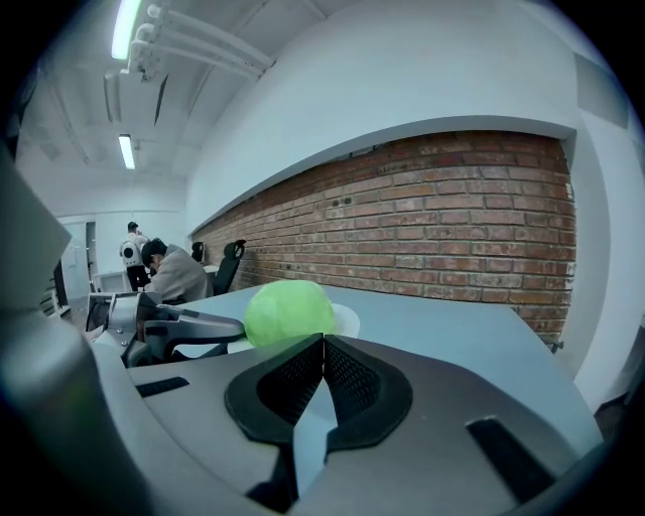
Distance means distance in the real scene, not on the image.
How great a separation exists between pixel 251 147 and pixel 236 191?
379mm

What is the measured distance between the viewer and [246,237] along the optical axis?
131.2 cm

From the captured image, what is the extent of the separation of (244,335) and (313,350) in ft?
0.29

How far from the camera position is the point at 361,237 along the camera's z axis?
67.8 centimetres

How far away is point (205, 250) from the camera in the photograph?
91.13 inches

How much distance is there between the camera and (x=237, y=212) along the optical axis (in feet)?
4.57

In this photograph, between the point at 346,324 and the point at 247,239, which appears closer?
the point at 346,324

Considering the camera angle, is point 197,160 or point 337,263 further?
point 197,160

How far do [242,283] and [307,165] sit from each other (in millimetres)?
1296

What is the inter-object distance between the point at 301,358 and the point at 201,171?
317.4 cm

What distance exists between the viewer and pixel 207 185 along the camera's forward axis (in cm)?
166.5

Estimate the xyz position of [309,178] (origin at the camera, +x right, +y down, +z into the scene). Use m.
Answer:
(-0.084, -0.458, 0.819)

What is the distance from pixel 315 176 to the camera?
0.79 m

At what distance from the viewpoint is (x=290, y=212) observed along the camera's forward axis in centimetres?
93.2

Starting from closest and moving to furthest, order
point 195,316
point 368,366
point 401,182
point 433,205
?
point 368,366, point 195,316, point 433,205, point 401,182

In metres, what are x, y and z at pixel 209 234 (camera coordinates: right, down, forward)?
(-1.828, -0.376, 2.063)

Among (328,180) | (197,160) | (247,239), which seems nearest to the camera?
(328,180)

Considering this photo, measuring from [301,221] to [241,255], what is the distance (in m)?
0.63

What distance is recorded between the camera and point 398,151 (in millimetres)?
531

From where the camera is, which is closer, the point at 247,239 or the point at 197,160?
the point at 247,239

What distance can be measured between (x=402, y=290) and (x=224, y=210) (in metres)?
1.74

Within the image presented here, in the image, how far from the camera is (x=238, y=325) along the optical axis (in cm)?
13.8

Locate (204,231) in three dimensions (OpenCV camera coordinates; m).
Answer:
(-2.109, -0.469, 2.243)
